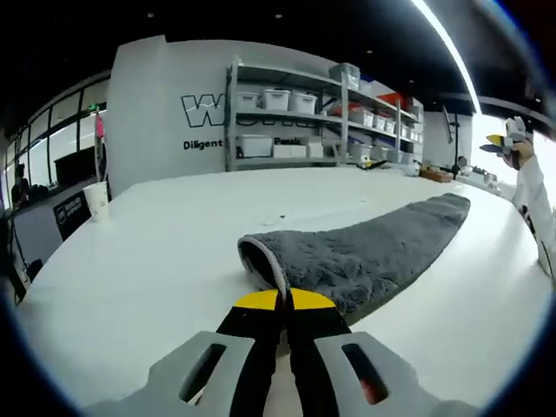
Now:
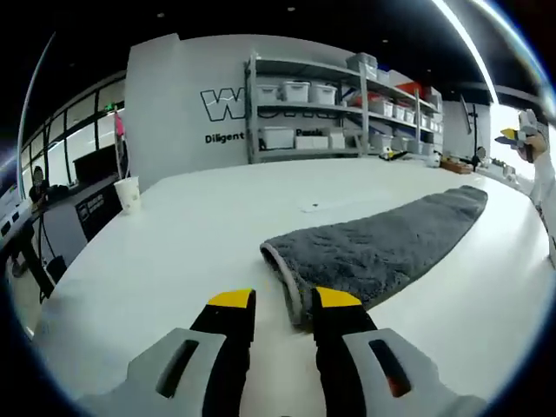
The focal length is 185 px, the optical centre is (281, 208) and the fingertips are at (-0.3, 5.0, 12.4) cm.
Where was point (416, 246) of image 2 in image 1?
[401, 254]
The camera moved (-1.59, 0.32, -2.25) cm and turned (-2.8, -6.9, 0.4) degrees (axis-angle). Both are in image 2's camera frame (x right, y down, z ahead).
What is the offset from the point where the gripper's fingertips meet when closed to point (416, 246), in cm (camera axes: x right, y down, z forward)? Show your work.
Same point in image 1: (401, 254)
Lens distortion: too large to triangulate
Depth: about 17.4 cm
Right of the camera: about 16.2 cm
Down from the camera: about 4.6 cm
From the fingertips = (right, down, depth) - fingertips = (16.2, 4.6, 17.4) - (-0.3, 5.0, 12.4) = (16.5, -0.4, 5.0) cm
Between the fingers? no
